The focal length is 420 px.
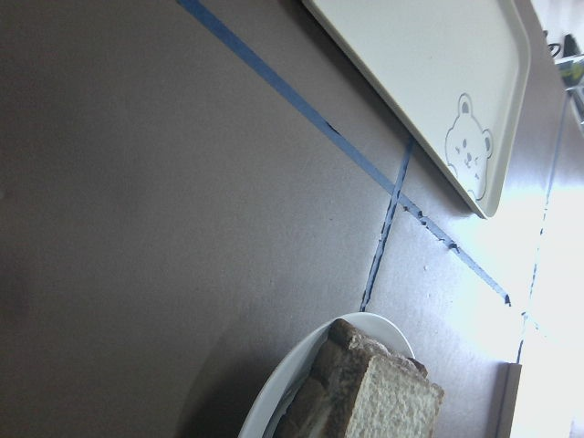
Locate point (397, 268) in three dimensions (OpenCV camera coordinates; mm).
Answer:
(94, 42, 380)

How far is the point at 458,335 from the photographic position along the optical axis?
469 mm

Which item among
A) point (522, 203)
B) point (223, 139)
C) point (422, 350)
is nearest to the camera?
point (223, 139)

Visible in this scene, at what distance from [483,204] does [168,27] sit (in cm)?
40.4

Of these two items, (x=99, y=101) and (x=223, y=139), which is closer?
(x=99, y=101)

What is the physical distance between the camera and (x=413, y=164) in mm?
393

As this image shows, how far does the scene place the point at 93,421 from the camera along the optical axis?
0.20 m

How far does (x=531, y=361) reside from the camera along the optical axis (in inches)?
25.71

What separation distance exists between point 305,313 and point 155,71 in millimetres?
181

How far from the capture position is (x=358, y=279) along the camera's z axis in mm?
340

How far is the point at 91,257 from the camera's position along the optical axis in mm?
198

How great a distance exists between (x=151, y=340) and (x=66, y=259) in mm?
61

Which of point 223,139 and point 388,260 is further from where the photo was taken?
point 388,260

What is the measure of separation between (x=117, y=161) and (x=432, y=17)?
0.35 m

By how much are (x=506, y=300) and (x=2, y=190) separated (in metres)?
0.58

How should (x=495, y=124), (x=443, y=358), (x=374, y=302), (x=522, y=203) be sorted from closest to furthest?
(x=374, y=302)
(x=443, y=358)
(x=495, y=124)
(x=522, y=203)

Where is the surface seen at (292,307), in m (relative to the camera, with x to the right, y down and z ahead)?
(0.000, 0.059, 0.290)

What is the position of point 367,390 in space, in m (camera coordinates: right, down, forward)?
(0.043, 0.097, 0.245)

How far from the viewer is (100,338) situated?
20.1cm

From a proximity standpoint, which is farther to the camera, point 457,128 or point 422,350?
point 457,128

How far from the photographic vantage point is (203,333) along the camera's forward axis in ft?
0.79

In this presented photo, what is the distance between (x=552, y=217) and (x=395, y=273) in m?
0.47

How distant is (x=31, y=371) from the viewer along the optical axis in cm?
18.1
